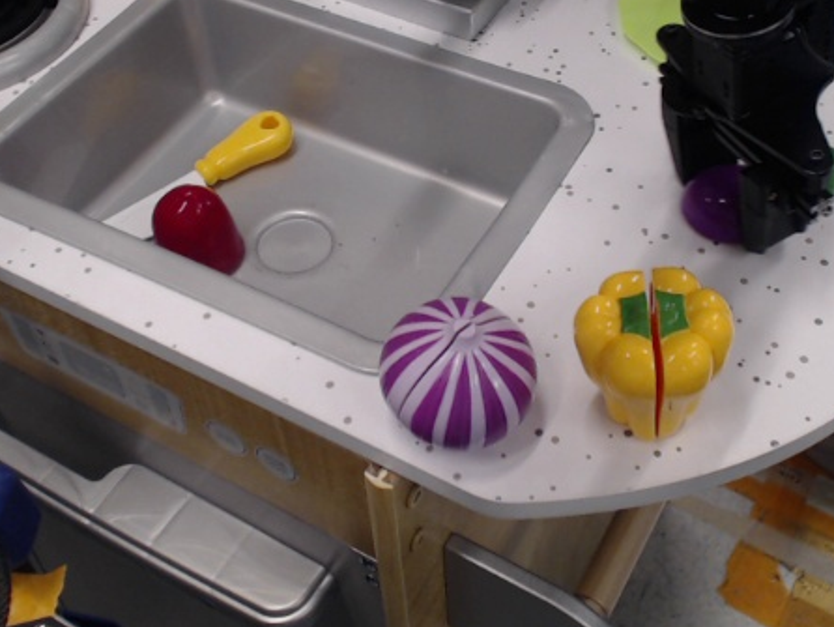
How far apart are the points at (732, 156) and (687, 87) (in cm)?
5.2
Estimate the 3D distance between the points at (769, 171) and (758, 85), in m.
0.033
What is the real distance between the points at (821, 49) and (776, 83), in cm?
2.1
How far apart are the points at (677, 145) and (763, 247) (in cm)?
5.7
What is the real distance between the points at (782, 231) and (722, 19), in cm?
10.7
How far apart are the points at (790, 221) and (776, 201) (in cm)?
3.4
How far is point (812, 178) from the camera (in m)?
0.410
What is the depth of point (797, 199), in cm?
42.2
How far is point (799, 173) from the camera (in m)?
0.425
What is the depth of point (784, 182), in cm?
42.4
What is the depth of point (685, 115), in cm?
46.4
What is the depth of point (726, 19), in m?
0.396
